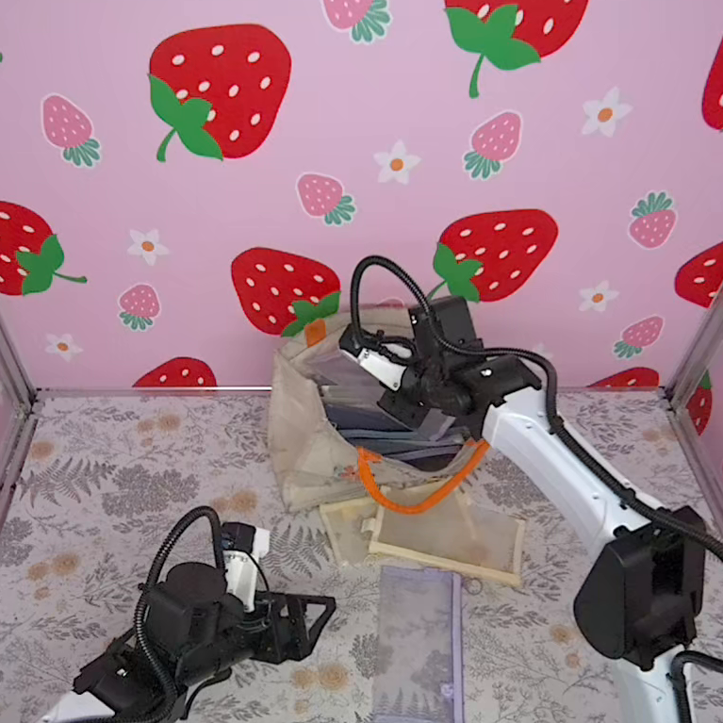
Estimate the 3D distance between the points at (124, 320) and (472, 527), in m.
0.67
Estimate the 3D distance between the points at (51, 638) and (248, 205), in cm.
67.3
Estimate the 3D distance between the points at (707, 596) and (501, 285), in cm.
55.9
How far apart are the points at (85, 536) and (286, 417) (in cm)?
35.6
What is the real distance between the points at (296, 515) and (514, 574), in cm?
33.8
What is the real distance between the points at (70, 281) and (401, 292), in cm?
62.1
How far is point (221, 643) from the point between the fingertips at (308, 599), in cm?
15.0
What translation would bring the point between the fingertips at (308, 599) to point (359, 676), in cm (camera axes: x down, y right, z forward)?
12.3, 6.6, 10.8
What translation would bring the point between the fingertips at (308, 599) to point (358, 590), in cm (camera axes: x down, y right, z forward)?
2.5, 7.0, 18.9
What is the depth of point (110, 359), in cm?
122.2
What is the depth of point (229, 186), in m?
0.97
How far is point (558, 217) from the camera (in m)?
1.02
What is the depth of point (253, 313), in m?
1.15
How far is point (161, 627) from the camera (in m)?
0.61
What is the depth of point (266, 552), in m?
0.75
